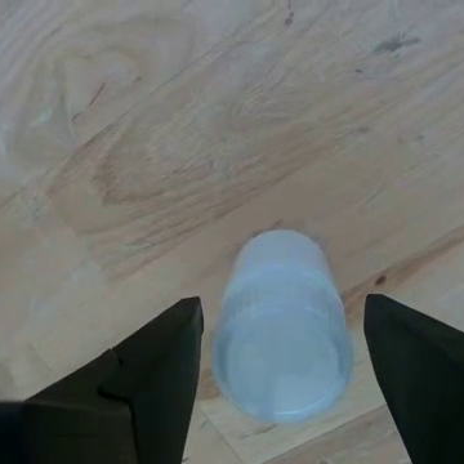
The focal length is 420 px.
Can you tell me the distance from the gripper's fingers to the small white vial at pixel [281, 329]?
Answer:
1.3 centimeters.
